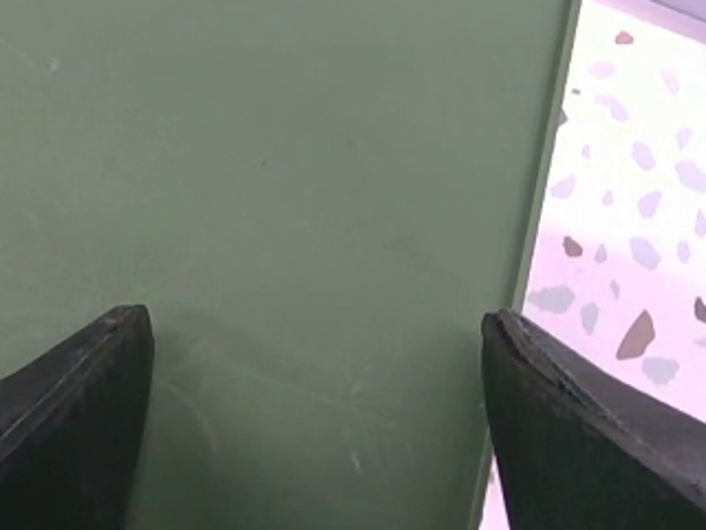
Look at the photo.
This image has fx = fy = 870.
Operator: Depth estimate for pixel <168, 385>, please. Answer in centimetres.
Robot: Roughly 15.1 centimetres.
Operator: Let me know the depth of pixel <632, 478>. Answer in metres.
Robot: I'd estimate 0.083 metres.
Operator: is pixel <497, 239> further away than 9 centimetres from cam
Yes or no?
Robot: Yes
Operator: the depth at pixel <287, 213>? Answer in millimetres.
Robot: Roughly 162 millimetres.
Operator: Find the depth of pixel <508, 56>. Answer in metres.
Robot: 0.178 metres.
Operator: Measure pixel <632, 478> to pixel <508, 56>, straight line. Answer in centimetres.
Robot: That's roughly 11.4 centimetres.
